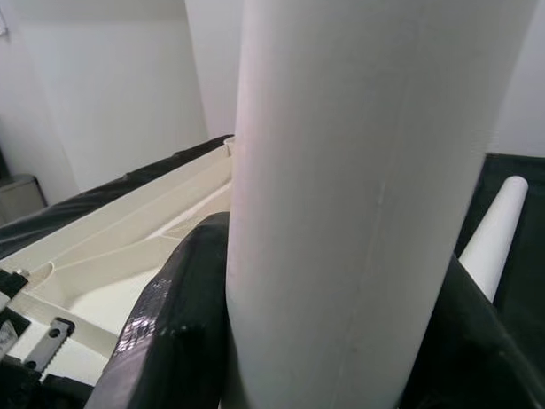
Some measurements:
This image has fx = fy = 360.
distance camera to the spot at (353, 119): 5.2 centimetres
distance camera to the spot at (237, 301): 5.9 centimetres
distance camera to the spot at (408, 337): 5.8 centimetres
